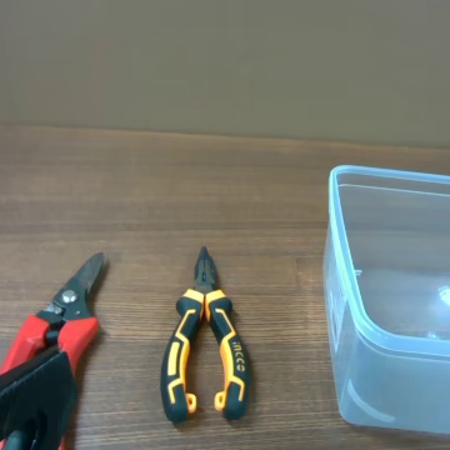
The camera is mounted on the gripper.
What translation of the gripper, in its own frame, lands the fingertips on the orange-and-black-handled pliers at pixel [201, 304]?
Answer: 5.0 cm to the left, 11.5 cm down, 17.7 cm forward
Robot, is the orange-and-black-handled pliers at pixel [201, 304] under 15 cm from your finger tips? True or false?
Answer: false
